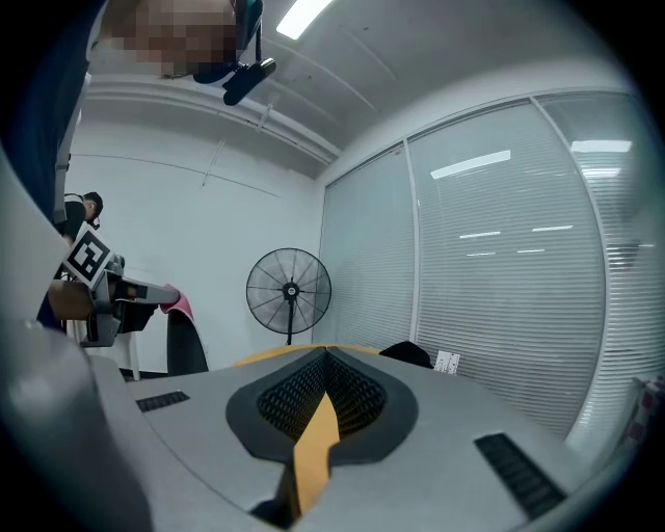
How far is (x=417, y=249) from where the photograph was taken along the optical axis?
919 millimetres

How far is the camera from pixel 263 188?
159.6 centimetres

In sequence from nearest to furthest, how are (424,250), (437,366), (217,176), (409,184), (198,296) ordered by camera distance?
(437,366)
(424,250)
(409,184)
(198,296)
(217,176)

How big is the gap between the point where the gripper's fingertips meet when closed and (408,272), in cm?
98.8

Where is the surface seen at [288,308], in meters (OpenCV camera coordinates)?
(-0.388, 0.368, 1.402)

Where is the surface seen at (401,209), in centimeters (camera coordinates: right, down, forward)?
(51.7, -42.8, 104.3)

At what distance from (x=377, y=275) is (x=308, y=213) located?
1.264 metres

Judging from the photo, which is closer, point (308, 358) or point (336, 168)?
point (308, 358)

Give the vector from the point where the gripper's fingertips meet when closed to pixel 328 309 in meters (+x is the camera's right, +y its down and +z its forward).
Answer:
(-0.007, 0.345, 1.391)

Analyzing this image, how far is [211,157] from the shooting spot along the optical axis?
1.230 metres

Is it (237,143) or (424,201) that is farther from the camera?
(237,143)

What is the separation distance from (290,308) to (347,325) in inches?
20.79

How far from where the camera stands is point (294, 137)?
145.0 cm

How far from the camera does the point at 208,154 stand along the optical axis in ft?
3.956

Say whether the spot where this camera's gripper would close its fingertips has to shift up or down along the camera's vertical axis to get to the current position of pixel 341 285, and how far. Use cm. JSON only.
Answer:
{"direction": "down", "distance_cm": 10.1}

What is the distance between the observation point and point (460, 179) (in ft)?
2.361

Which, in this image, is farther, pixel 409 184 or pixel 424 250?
pixel 409 184

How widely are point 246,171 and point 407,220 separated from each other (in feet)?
5.640

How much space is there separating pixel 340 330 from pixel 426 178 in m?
1.384

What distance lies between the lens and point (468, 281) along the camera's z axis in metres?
0.668

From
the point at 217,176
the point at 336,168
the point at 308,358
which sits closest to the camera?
the point at 308,358

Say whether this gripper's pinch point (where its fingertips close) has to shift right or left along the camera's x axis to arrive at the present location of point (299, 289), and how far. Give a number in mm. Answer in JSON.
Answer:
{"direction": "left", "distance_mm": 266}

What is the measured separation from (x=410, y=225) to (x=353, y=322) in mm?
852

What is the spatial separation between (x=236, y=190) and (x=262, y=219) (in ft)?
1.389

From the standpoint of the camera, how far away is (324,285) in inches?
54.43

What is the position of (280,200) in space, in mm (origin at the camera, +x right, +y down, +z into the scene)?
(-590, -802, 1713)

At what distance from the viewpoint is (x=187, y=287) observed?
1.117 m
